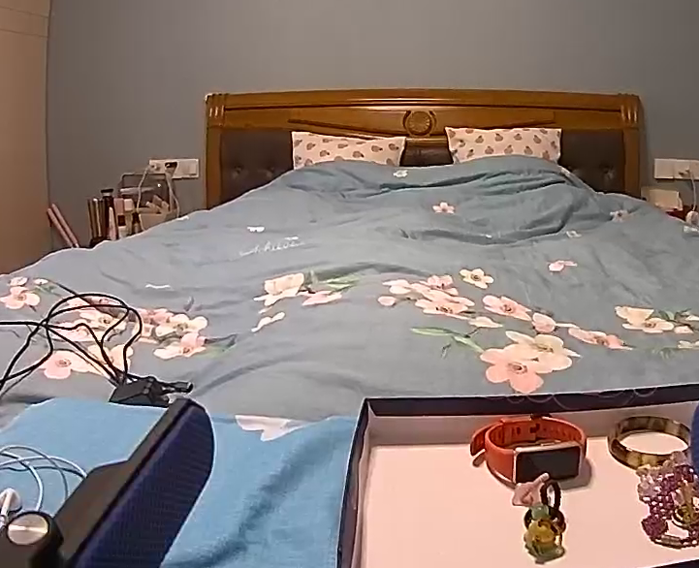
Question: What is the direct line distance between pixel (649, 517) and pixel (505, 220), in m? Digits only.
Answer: 1.51

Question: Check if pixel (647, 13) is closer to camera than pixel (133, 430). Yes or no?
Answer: no

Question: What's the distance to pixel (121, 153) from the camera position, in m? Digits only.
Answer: 2.62

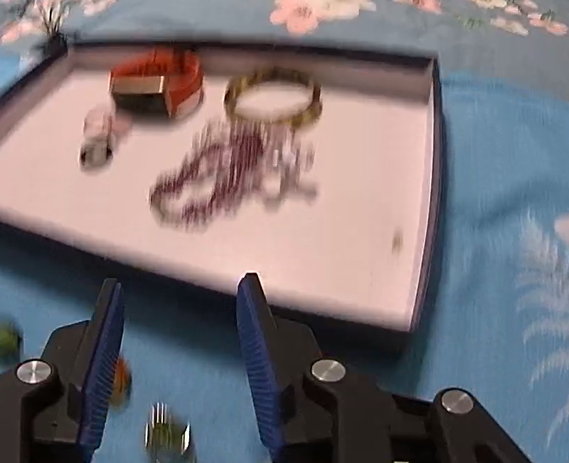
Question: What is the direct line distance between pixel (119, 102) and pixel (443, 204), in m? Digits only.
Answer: 0.21

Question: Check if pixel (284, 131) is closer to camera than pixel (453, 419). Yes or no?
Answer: no

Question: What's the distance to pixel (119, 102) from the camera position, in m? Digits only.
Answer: 0.27

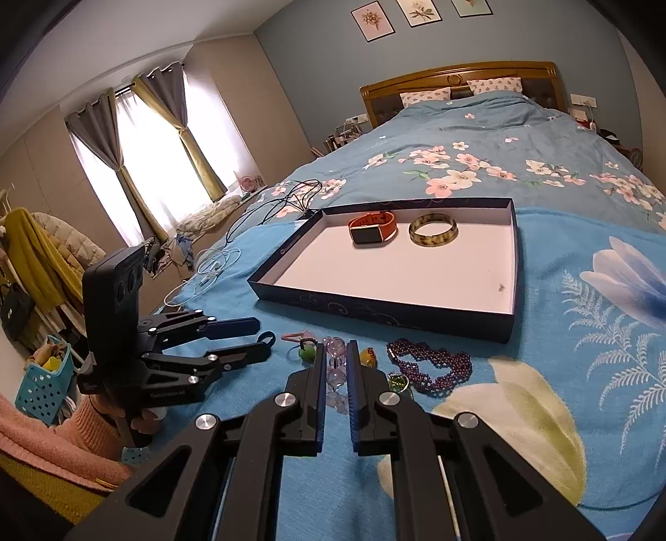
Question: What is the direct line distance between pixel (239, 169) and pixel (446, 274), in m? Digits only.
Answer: 2.82

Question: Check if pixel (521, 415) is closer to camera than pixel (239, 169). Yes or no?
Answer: yes

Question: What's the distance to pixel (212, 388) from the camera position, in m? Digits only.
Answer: 0.24

